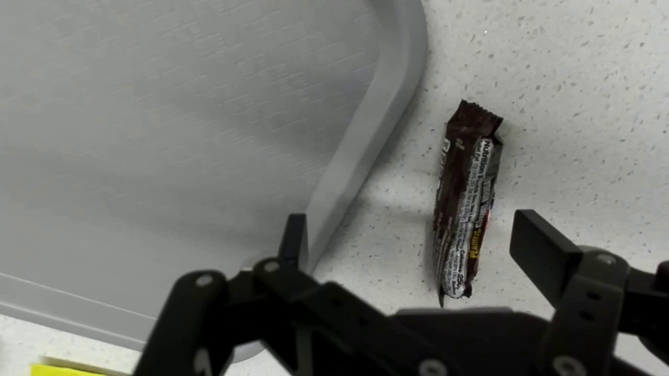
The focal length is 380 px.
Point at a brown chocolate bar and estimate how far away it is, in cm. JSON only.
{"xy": [472, 144], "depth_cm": 20.3}
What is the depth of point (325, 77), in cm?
20.9
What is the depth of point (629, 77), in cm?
21.5
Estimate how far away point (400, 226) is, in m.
0.259
